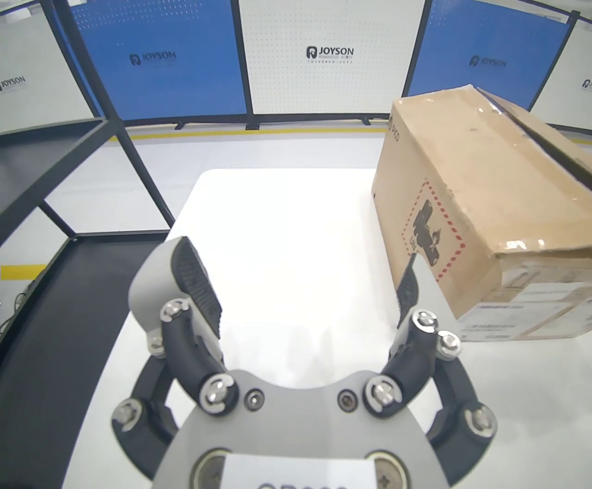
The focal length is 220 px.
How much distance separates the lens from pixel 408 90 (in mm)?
2068

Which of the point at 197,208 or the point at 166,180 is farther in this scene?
the point at 166,180

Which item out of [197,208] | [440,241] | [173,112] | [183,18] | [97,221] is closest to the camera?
[440,241]

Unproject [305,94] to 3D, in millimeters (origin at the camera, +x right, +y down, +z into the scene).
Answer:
(40, -1420, 2041)

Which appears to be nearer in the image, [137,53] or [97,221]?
[97,221]

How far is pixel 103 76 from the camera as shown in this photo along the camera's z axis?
1.733 m

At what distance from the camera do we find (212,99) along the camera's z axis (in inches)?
78.25

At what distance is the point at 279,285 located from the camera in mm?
312

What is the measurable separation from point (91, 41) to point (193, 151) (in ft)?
3.708

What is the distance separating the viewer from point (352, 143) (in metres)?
2.046

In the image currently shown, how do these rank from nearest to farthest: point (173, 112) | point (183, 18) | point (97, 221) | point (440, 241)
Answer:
point (440, 241), point (97, 221), point (183, 18), point (173, 112)

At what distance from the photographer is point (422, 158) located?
9.31 inches

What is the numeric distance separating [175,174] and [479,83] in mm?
2945

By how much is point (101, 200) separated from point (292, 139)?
5.237 ft

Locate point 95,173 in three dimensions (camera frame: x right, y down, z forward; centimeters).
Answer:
(-162.3, -56.0, 165.1)

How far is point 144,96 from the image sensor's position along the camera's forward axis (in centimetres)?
190.3

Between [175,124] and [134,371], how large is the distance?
103.88 inches

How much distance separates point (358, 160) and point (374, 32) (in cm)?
107.0

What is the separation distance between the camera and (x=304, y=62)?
1.848 m

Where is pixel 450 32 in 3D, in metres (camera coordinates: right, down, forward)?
(1.278, -1.831, 1.717)

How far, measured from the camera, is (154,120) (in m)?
2.068

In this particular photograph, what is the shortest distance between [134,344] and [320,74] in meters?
2.381
